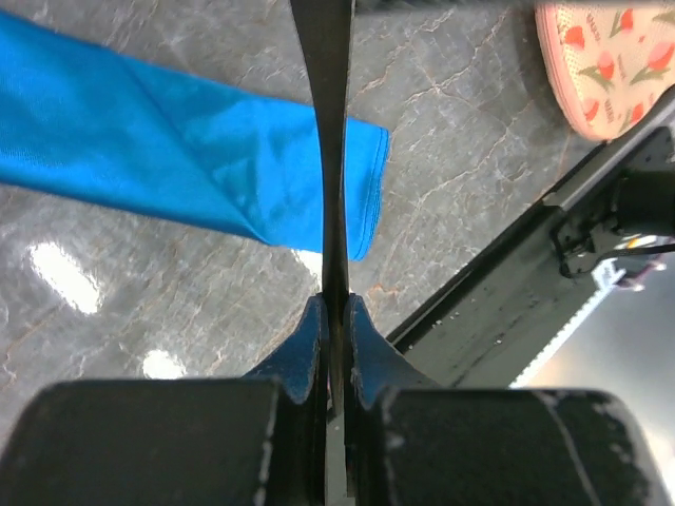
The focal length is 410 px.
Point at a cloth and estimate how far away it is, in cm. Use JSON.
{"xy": [107, 129], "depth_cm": 20.5}
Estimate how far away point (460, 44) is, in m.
0.316
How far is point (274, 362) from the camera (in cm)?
8.9
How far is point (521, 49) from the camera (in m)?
0.343
